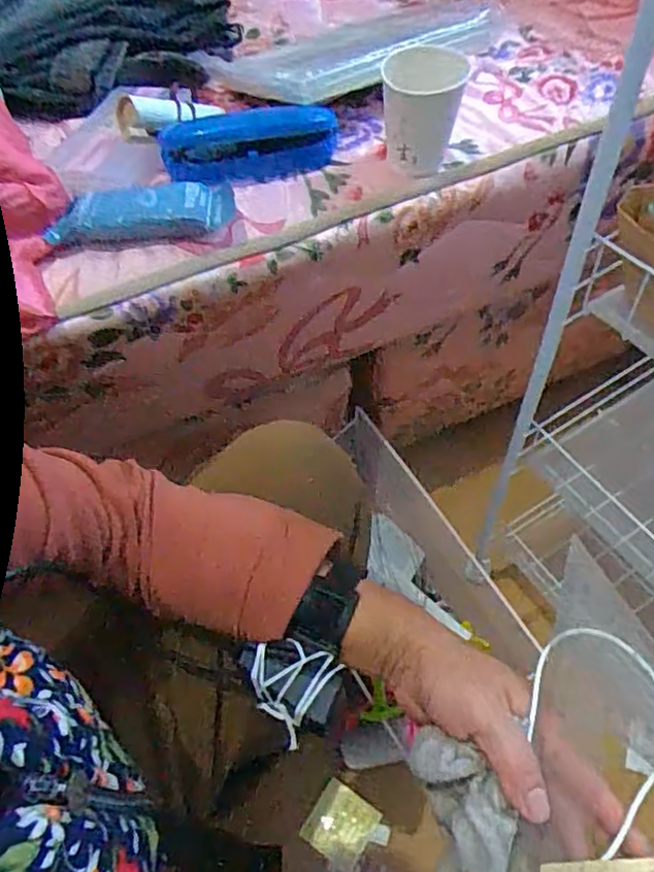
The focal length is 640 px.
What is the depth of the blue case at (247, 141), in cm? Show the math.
Edge pixels: (161, 156), (338, 135)
Actual size ≈ 16.1 cm
Size in pixels = sqrt((338 - 161)^2 + (156 - 135)^2) = 178 px
Depth = focal length * actual size / size in pixels = 640 * 16.1 / 178 = 57.9 cm
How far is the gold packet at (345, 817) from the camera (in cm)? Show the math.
Edge pixels: (361, 797), (322, 857)
Actual size ≈ 8.0 cm
Size in pixels = sqrt((361 - 322)^2 + (857 - 797)^2) = 72 px
Depth = focal length * actual size / size in pixels = 640 * 8.0 / 72 = 71.1 cm
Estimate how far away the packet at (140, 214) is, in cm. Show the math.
Edge pixels: (46, 229), (235, 215)
Actual size ≈ 15.8 cm
Size in pixels = sqrt((235 - 46)^2 + (229 - 215)^2) = 190 px
Depth = focal length * actual size / size in pixels = 640 * 15.8 / 190 = 53.2 cm
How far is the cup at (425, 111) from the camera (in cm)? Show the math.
Edge pixels: (438, 46), (399, 170)
Actual size ≈ 11.0 cm
Size in pixels = sqrt((438 - 399)^2 + (170 - 46)^2) = 130 px
Depth = focal length * actual size / size in pixels = 640 * 11.0 / 130 = 54.2 cm
